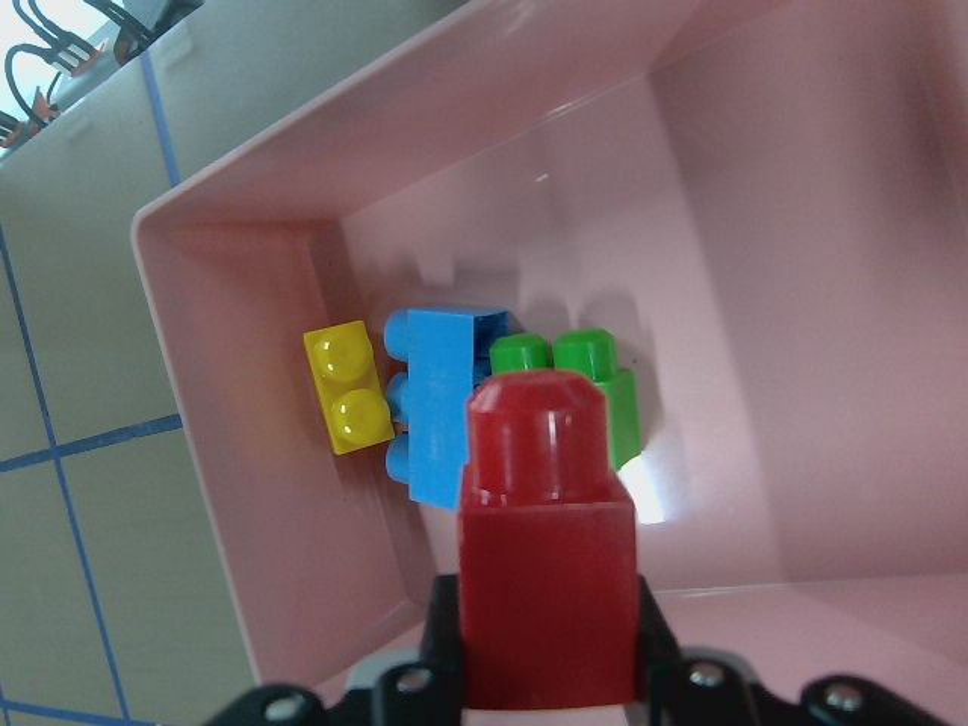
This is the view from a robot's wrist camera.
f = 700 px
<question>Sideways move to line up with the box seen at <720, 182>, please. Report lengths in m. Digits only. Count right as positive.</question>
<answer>0.082</answer>
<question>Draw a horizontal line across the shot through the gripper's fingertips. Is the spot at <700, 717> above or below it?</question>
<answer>below</answer>
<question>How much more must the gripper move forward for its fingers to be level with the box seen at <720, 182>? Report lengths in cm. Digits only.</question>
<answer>13.7</answer>
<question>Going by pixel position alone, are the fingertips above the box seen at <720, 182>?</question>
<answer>no</answer>
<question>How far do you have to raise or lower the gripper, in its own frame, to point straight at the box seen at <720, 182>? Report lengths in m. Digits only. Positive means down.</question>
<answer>-0.116</answer>
